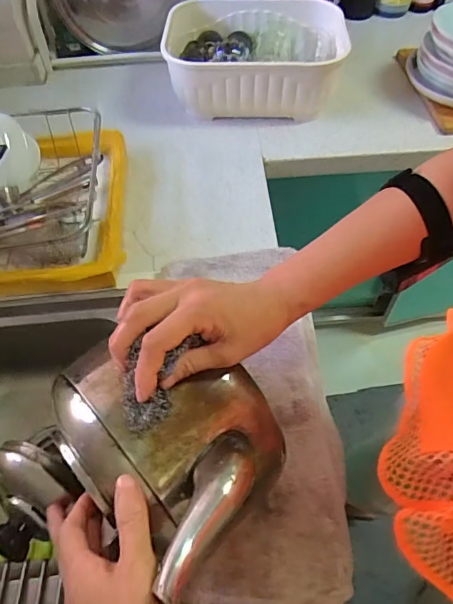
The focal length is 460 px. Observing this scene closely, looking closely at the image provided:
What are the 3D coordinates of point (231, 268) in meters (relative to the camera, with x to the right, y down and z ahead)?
(0.007, -0.051, 0.653)

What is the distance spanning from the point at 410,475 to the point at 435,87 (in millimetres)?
711

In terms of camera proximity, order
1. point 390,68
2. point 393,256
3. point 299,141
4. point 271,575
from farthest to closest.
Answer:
point 390,68, point 299,141, point 271,575, point 393,256

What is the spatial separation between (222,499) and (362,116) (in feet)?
2.530

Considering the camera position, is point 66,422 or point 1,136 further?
point 1,136

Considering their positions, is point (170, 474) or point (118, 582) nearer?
point (118, 582)

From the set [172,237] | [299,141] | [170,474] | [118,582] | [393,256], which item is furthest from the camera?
[299,141]

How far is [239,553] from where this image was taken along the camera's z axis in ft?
1.580

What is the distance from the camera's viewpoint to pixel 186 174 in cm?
78.4

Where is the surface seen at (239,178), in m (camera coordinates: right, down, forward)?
(0.023, -0.219, 0.783)

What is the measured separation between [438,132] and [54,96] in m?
0.781

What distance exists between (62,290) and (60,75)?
0.580 metres

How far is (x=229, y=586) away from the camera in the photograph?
0.473 meters

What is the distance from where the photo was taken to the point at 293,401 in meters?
0.549

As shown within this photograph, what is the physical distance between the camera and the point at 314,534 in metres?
0.478

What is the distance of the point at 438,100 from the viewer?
32.88 inches

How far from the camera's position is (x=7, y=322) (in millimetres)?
657

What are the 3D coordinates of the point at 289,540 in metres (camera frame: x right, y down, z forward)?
(0.061, 0.227, 0.479)

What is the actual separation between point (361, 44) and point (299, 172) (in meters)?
0.472

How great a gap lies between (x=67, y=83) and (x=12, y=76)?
11.1 centimetres

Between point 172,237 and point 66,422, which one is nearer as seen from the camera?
point 66,422

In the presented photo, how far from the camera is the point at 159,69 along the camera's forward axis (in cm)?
96.5

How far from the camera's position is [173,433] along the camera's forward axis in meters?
0.352
